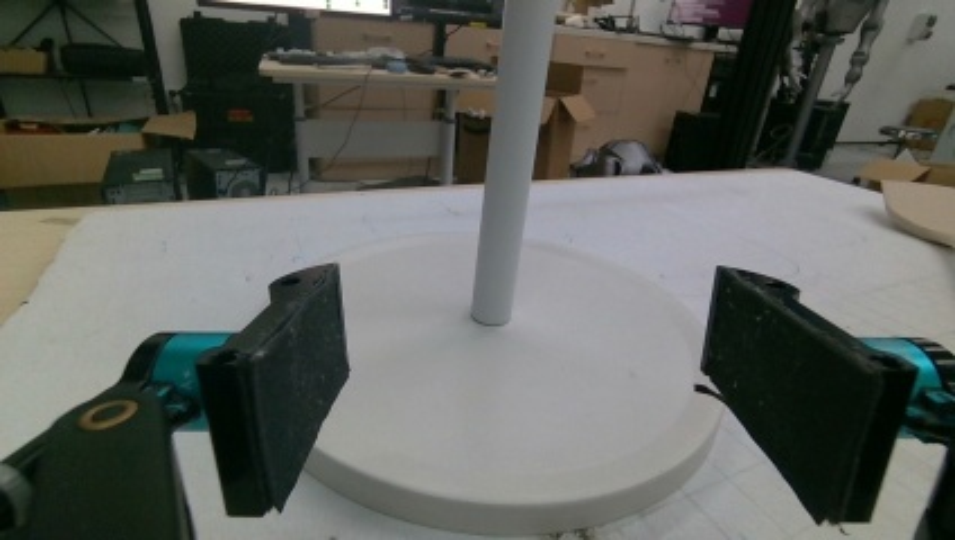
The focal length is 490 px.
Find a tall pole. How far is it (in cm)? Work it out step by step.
Location: (510, 158)
Edges: (487, 157), (532, 164)
Size in the image = √((532 - 487)² + (164 - 157)²) = 46 px
Physical size ≈ 1.8 cm
Depth = focal length · physical size / size in the image = 490 · 1.8 / 46 = 19.2 cm
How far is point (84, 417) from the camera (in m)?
0.06
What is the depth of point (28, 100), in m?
2.46
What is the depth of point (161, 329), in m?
0.22
